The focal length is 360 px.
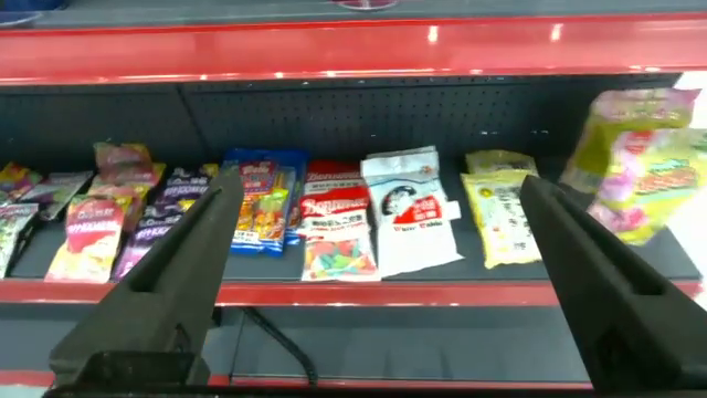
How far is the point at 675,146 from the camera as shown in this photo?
0.526 metres

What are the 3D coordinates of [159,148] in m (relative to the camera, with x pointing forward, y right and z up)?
(0.764, -0.405, 0.111)

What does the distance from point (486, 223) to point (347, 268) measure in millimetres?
248

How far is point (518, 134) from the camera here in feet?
2.376

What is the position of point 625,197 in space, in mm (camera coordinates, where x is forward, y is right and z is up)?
(555, 413, 7)

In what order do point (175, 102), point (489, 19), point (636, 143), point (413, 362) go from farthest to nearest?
point (413, 362) > point (175, 102) > point (636, 143) > point (489, 19)

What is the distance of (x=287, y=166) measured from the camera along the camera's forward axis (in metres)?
0.713

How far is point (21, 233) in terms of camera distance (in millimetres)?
658

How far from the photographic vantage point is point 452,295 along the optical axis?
59.2cm

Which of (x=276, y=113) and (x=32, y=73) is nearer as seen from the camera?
(x=32, y=73)

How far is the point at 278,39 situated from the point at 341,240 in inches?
15.19

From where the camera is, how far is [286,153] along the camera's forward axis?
73.3 cm

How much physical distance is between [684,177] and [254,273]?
0.665 m

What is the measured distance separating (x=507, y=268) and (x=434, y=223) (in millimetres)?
137

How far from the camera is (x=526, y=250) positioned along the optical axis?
0.597 m

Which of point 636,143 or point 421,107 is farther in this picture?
point 421,107

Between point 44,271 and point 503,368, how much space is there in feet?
3.142

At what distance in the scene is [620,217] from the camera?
1.900 feet

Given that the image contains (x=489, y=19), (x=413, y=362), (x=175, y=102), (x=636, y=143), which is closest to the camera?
(x=489, y=19)

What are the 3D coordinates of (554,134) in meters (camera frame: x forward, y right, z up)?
(0.722, 0.397, 0.133)

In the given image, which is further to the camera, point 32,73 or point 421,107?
point 421,107

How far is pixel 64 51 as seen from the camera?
0.279 m

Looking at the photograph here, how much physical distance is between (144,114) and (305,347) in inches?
25.09
